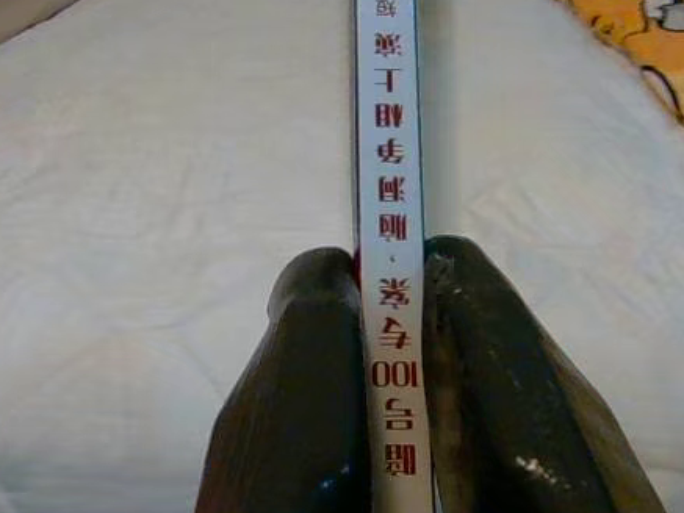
**How far back from the lens is the surface at (14,443) in centimeters? Leave out the unit.**
34.5

**Report the depth value at the surface at (561,141). Answer in centimeters. Leave out the unit.**
52.3

**What's the straight distance from the thin book near (387,155) over to the surface at (648,279) in centimeters? Leave out the unit.**
34.6

